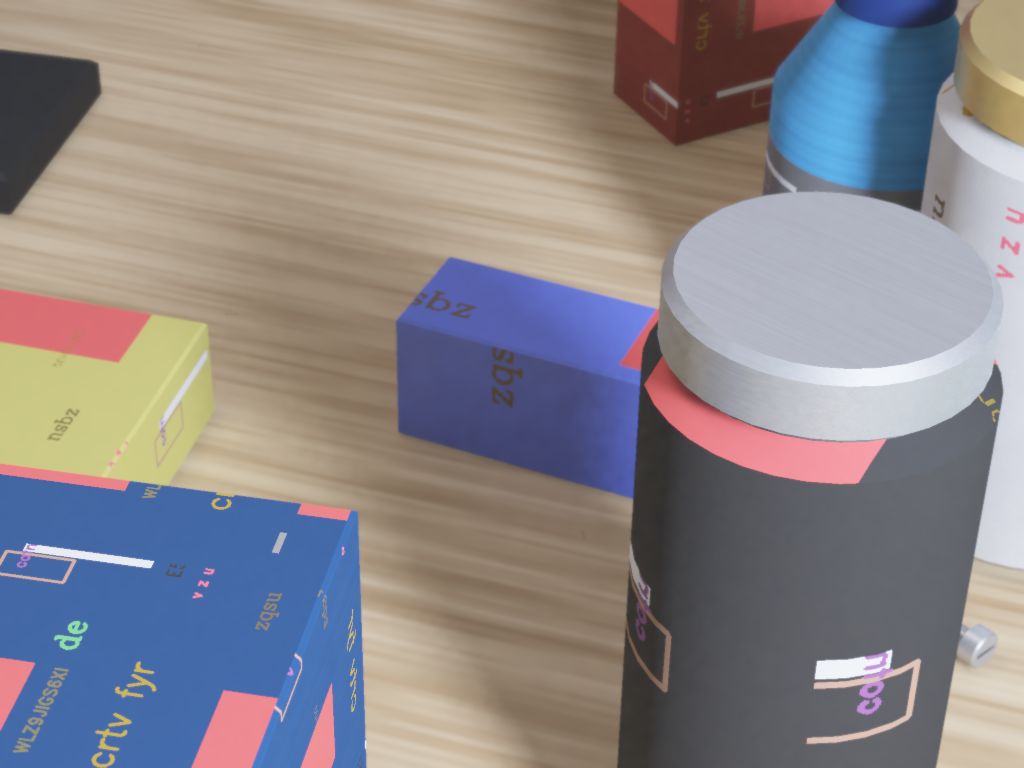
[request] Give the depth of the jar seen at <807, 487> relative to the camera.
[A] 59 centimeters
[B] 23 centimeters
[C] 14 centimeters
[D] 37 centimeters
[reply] D
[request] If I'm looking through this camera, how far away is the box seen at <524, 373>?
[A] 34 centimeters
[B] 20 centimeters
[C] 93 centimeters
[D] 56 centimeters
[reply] D
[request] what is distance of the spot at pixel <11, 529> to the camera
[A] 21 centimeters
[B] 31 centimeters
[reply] B
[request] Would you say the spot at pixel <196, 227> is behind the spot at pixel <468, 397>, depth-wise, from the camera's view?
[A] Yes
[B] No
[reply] A
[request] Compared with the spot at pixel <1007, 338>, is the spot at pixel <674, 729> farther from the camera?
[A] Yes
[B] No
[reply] B
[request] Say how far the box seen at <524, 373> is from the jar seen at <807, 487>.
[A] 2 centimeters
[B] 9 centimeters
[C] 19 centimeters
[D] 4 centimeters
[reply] C
